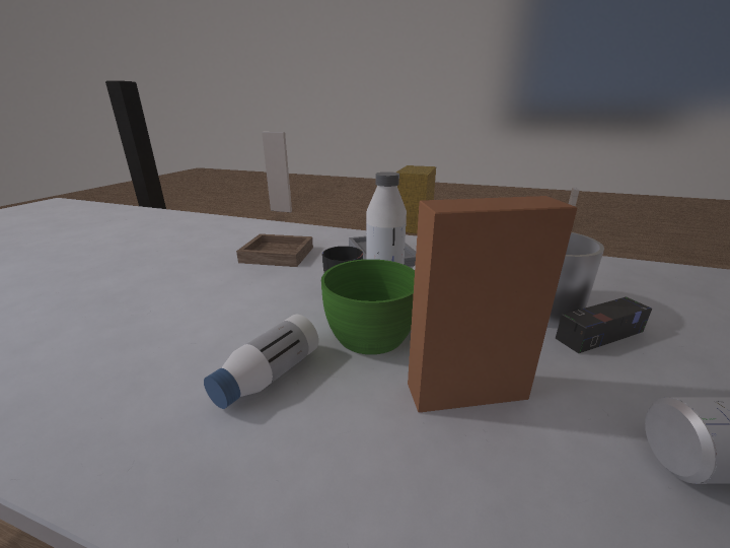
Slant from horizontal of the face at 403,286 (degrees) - 85°
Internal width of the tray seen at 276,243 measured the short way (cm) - 7cm
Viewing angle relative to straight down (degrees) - 65°
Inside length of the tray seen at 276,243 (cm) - 8cm
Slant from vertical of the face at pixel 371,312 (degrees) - 1°
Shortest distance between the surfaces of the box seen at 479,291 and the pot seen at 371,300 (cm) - 4cm
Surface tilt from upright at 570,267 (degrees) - 0°
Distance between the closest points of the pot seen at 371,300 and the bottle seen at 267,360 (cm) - 2cm
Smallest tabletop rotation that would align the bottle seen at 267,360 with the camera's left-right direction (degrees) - 56°
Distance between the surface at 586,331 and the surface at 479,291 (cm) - 18cm
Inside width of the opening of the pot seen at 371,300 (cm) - 10cm
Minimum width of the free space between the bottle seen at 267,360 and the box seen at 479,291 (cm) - 9cm
